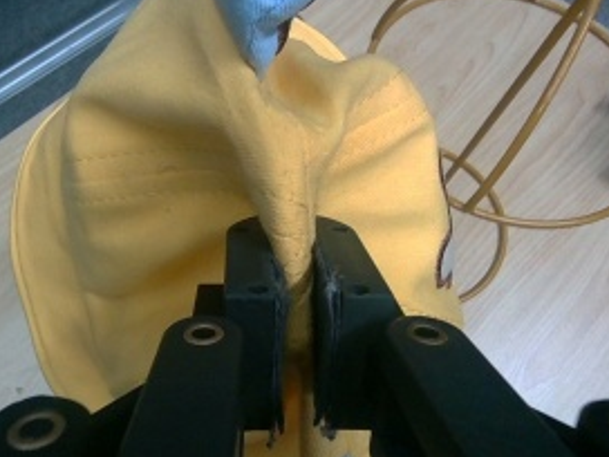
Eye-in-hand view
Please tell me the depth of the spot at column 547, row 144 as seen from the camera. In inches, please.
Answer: ~19.5 in
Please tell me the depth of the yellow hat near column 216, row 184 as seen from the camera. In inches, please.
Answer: ~4.8 in
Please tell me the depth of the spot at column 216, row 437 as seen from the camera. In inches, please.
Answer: ~2.1 in
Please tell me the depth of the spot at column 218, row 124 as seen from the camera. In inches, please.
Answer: ~3.9 in
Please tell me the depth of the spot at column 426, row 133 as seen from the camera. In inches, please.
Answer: ~6.0 in
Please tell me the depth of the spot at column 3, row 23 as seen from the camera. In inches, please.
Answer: ~47.7 in
